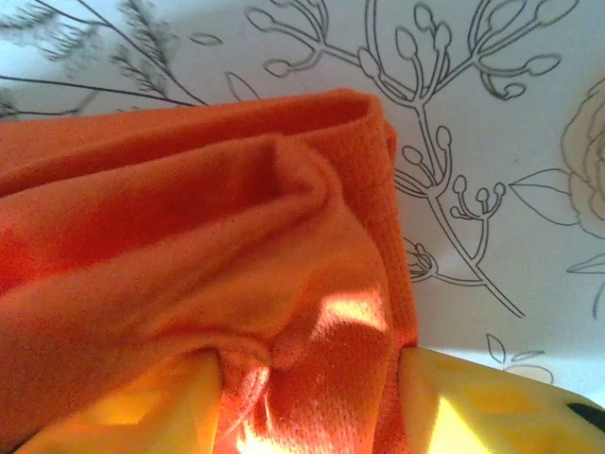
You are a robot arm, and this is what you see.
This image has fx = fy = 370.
Input: Depth reading at the spot at column 129, row 369?
Output: Approx. 3.0 inches.
Input: If I drew a straight line from the spot at column 427, row 403 to the spot at column 355, row 154, how long would it be?
Output: Approx. 2.0 inches.
Input: Camera distance of the spot at column 514, row 209?
Output: Approx. 3.0 inches.
Input: How far is the spot at column 399, row 285 from me, looking through this camera?
Output: Approx. 3.3 inches.
Input: Tell me if the spot at column 355, row 154 is beyond 2 inches from the camera. Reply YES or NO.
Output: YES.
Input: For this image, determine the depth of the spot at column 427, row 403.
Output: Approx. 2.9 inches.
